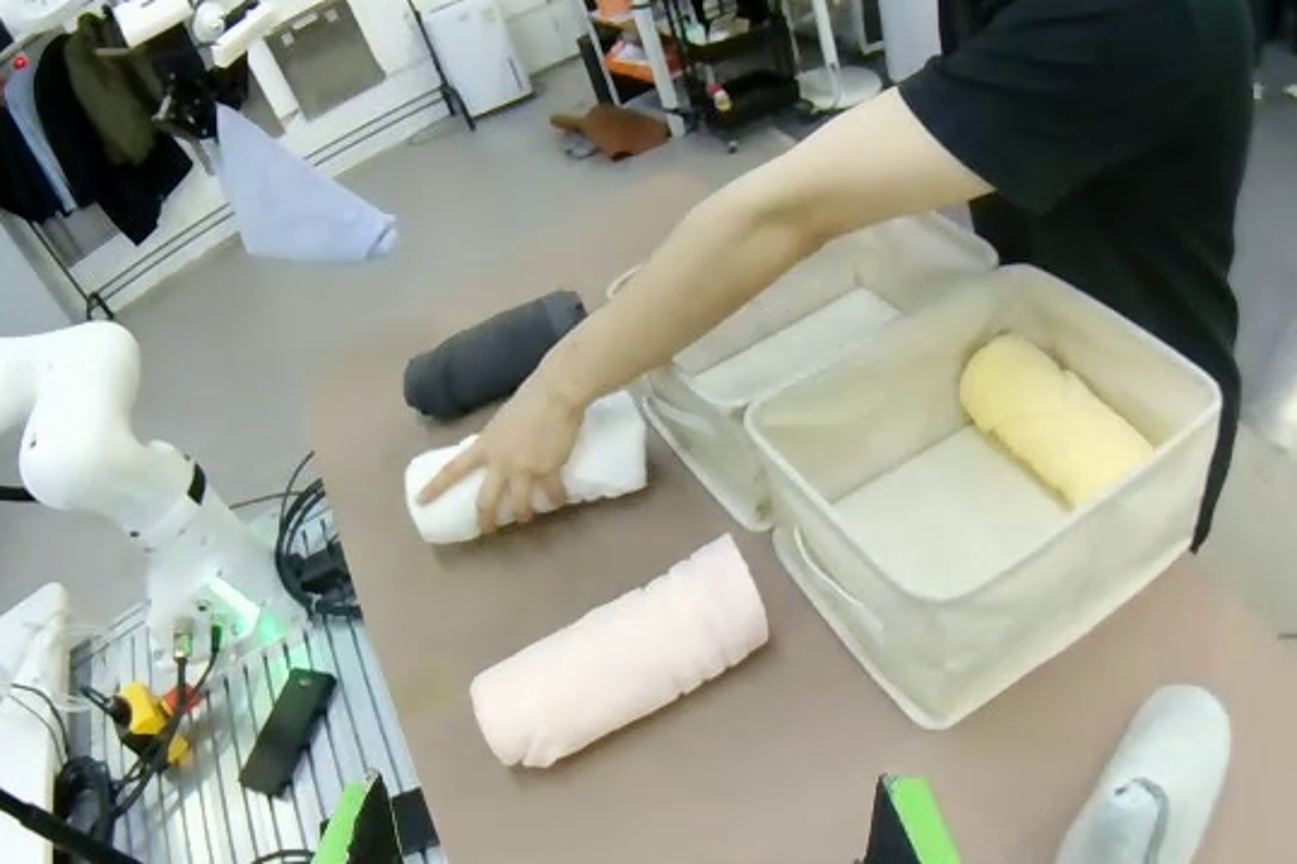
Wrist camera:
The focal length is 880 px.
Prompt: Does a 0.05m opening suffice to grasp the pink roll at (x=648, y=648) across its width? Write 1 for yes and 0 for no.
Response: 0

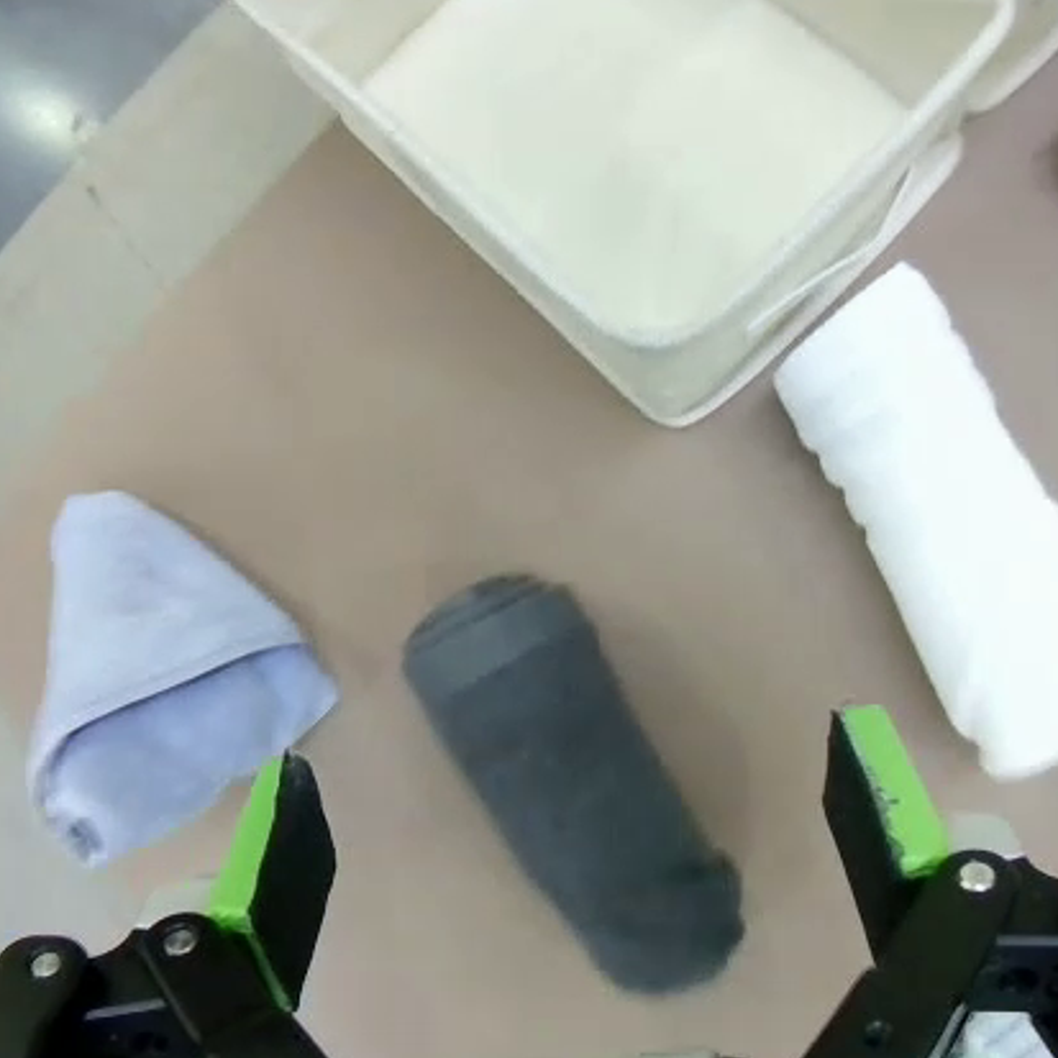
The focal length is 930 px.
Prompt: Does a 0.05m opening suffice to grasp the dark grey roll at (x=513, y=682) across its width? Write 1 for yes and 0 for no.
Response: 0

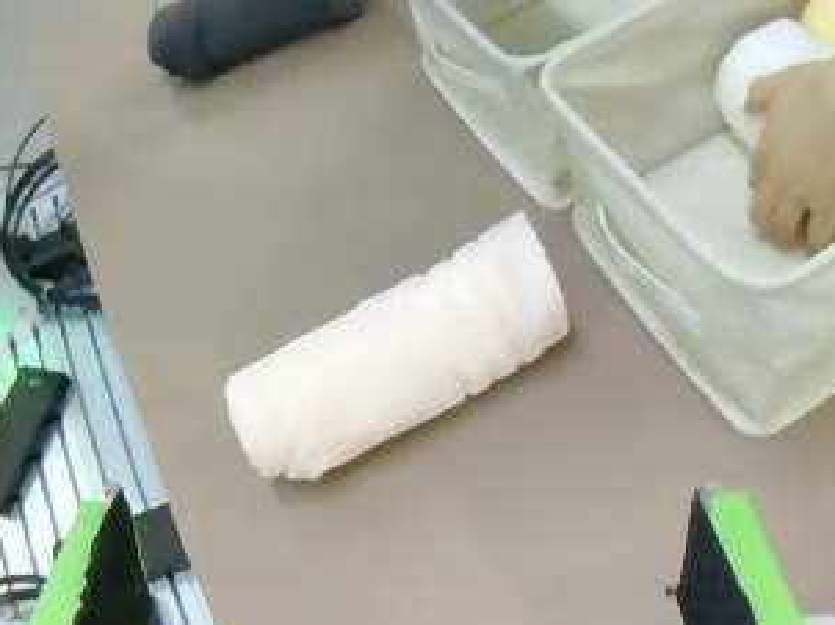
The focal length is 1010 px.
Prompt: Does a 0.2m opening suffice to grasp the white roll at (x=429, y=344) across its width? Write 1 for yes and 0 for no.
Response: 1

